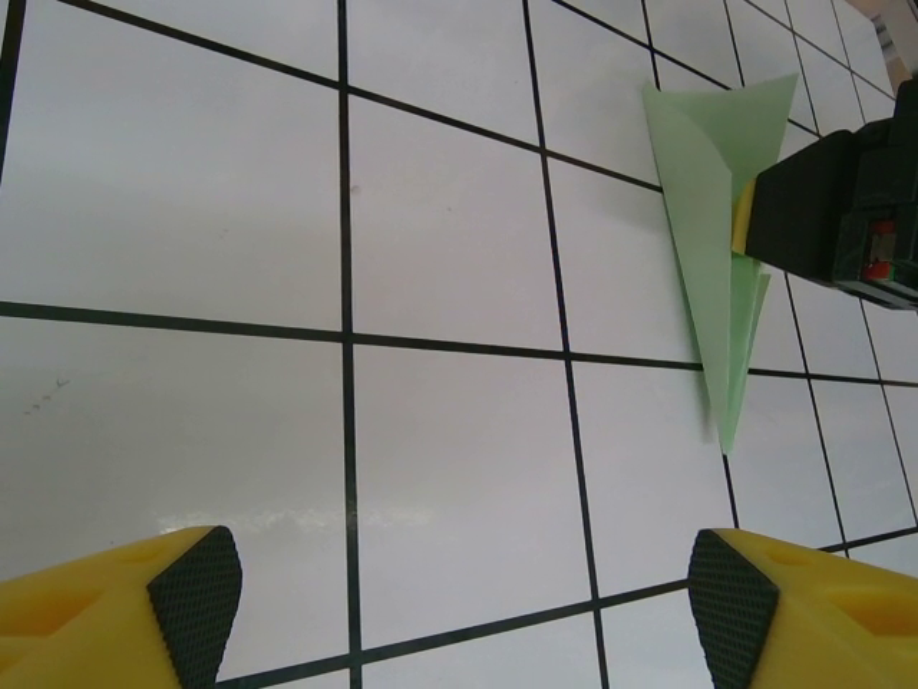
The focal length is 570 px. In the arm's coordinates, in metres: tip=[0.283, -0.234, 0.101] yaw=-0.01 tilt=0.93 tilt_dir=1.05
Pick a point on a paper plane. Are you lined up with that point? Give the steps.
Paper plane: pixel (710, 246)
Spot straight below the gripper: (291, 544)
Error right in the image: about 0.190 m
Error up in the image: about 0.140 m
Image right, in the arm's axes = (cos(yaw), sin(yaw)) = (cos(-0.01), sin(-0.01)) = (1.000, -0.010)
Image up, in the arm's axes = (-sin(yaw), cos(yaw)) = (0.010, 1.000)
Move = error right * image right + error up * image up = 0.190 * (1.000, -0.010) + 0.140 * (0.010, 1.000) = (0.191, 0.138) m
Target = tip + move = (0.283, -0.234) + (0.191, 0.138) = (0.474, -0.096) m
Distance to move = sqrt(0.191^2 + 0.138^2) = 0.236 m
Lined up (within 0.02 m)? 0.236 >= 0.02, so no
